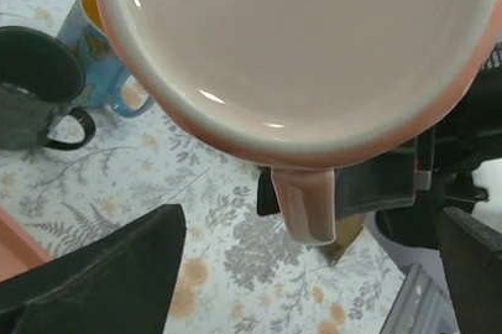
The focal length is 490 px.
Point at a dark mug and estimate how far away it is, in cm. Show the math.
Location: (25, 79)
Edges: (27, 27), (27, 149)
Size in pixels = 149 - 27 = 122 px
Physical size ~ 11.6 cm
Depth = focal length * physical size / size in pixels = 490 * 11.6 / 122 = 46.6 cm
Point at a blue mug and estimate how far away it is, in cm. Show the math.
Location: (80, 31)
Edges: (66, 16), (121, 116)
Size in pixels = sqrt((121 - 66)**2 + (116 - 16)**2) = 114 px
Physical size ~ 12.2 cm
Depth = focal length * physical size / size in pixels = 490 * 12.2 / 114 = 52.4 cm
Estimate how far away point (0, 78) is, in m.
0.467
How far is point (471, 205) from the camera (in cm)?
32.5
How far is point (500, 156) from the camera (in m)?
0.309
